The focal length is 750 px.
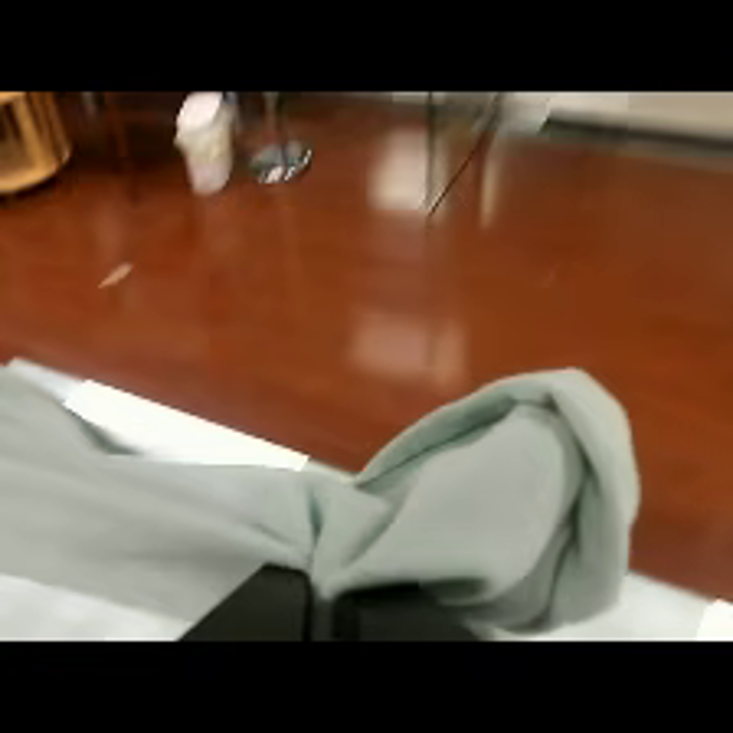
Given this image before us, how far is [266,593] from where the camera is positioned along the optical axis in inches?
5.92

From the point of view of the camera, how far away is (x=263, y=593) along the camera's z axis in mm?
150

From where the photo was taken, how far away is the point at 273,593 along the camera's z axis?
151 millimetres
